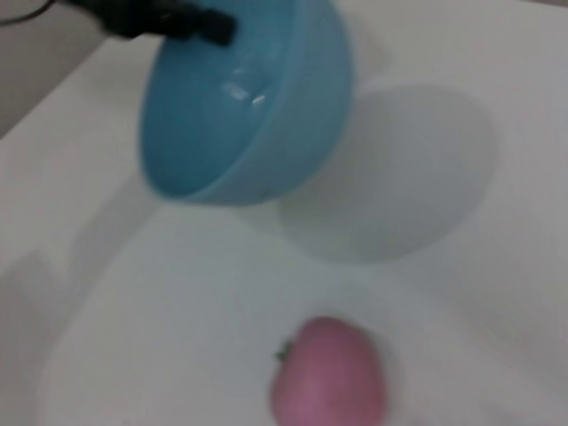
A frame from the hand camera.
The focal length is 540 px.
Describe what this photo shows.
A blue bowl is tilted in the air above a pale surface, with a dark gripper-like part at its rim. A rounded pink object that looks like a fruit rests on the surface near the bottom of the photo. The picture is blurry, and soft grey shadows fall across the surface.
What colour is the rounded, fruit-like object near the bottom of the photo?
It is pink.
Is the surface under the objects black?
No, it's white.
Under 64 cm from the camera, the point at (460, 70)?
Yes
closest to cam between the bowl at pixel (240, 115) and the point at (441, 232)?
The point at (441, 232)
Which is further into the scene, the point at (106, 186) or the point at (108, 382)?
The point at (106, 186)
